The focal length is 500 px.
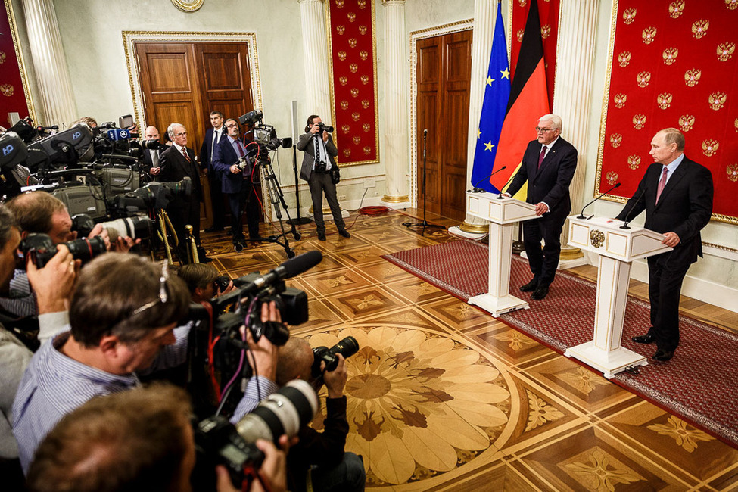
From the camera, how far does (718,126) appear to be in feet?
11.9

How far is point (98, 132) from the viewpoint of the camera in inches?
161

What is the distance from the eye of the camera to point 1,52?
5.10 metres

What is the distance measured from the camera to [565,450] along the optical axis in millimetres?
2348

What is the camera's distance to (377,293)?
432 cm

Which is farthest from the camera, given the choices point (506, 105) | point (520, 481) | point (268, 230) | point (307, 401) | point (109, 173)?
point (268, 230)

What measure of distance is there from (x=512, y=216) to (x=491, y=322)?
2.63 ft

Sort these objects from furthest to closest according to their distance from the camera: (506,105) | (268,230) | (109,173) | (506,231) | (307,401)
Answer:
(268,230), (506,105), (506,231), (109,173), (307,401)

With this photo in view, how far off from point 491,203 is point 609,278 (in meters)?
1.04

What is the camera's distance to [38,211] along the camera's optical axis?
6.18 ft

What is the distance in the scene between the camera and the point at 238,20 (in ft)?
20.2

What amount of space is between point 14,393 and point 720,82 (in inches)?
173

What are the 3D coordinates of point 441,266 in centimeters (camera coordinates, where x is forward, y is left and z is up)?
(493, -71, -20)

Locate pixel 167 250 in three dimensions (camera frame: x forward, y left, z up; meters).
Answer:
(3.29, 1.32, -0.03)

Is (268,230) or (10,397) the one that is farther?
(268,230)

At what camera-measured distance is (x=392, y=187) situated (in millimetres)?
7477

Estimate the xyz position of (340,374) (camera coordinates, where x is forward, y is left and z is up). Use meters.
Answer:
(1.72, 0.10, -0.44)

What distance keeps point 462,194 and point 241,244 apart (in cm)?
289

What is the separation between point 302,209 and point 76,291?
20.1 feet

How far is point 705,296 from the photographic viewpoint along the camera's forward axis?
3.91 m

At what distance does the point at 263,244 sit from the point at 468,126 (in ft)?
8.98

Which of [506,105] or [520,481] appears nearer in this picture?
[520,481]

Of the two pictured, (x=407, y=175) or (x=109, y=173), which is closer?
(x=109, y=173)
